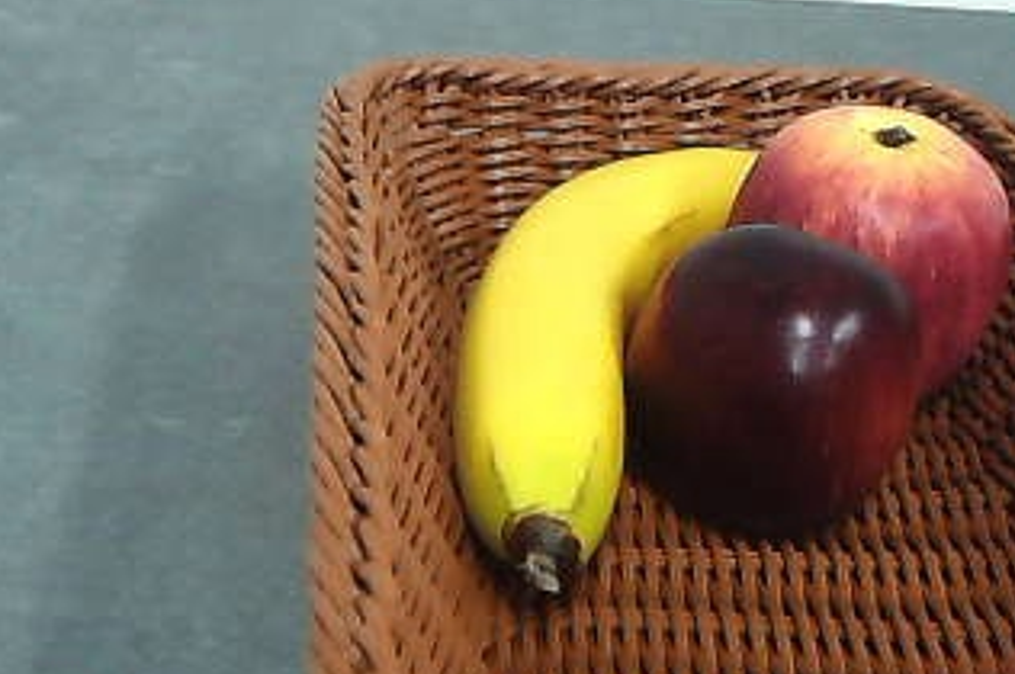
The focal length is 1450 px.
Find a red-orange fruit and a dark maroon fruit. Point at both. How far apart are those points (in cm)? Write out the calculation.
Red-orange fruit: at (891, 210), depth ≈ 33.7 cm
Dark maroon fruit: at (772, 373), depth ≈ 30.1 cm
Gap in the image plane ≈ 5.2 cm
Depth gap = 33.7 − 30.1 = 3.6 cm
Total distance = √(gap in the image plane² + depth gap²) = √(5.2² + 3.6²) = 6.3 cm
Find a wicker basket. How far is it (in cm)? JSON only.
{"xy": [383, 447], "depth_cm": 25.2}
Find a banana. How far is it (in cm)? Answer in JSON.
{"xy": [557, 328], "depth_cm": 31.9}
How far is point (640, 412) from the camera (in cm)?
32.5
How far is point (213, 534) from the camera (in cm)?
33.2
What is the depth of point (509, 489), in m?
0.282
